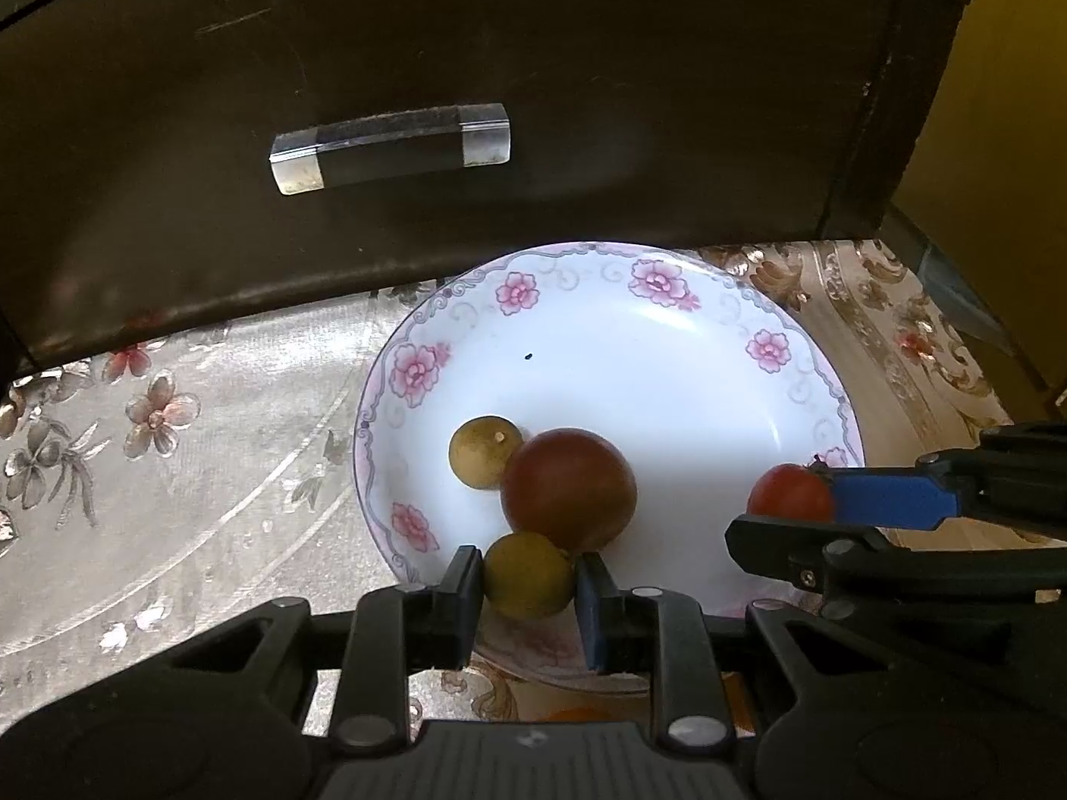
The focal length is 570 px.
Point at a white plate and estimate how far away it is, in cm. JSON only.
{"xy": [677, 376], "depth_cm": 23.1}
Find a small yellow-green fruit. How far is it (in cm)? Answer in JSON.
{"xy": [484, 452], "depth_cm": 18.8}
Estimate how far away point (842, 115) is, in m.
0.213
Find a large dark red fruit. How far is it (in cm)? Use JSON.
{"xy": [570, 489], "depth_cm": 16.4}
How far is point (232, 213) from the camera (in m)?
0.202
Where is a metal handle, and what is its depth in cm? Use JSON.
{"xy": [390, 150], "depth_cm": 18.3}
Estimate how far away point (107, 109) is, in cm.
14.4
